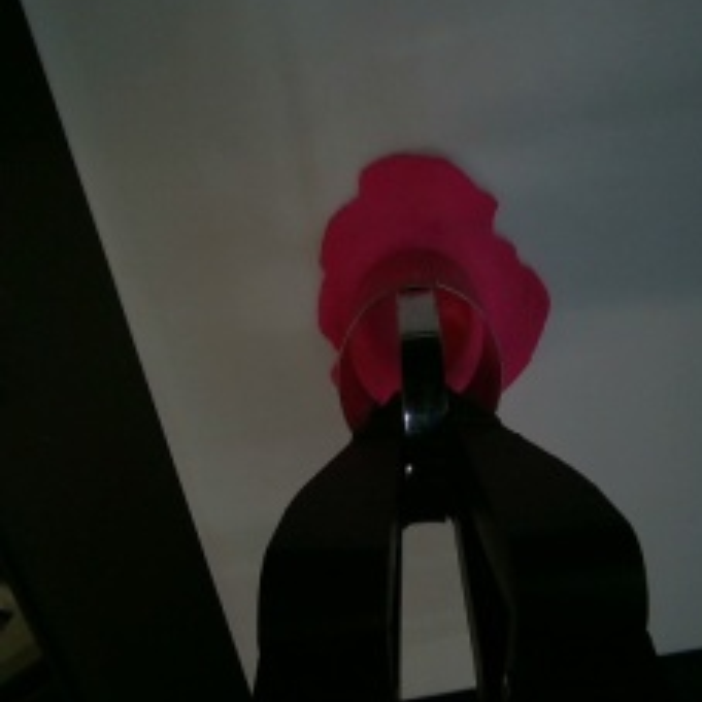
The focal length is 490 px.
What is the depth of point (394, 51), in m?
0.182
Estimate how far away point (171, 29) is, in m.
0.178
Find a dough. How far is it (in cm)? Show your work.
Location: (465, 258)
Edges: (319, 299), (529, 267)
Size in the image = sqrt((529 - 319)^2 + (299 - 267)^2) = 212 px
Physical size: about 9.1 cm
Distance = focal length * physical size / size in the image = 490 * 9.1 / 212 = 21.0 cm
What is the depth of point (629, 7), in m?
0.179
